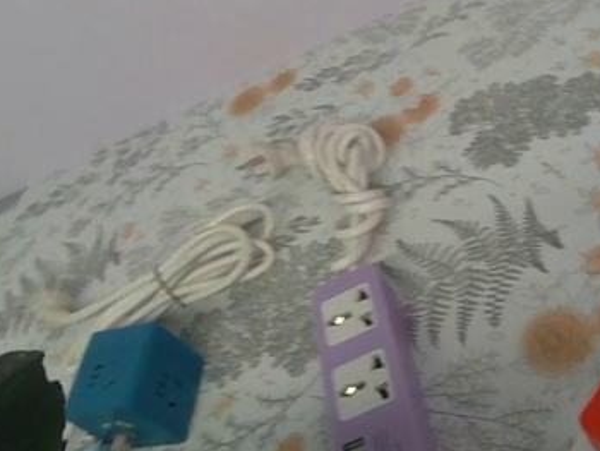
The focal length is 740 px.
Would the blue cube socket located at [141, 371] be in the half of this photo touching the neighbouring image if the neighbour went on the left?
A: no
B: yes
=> B: yes
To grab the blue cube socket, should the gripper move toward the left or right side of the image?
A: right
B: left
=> B: left
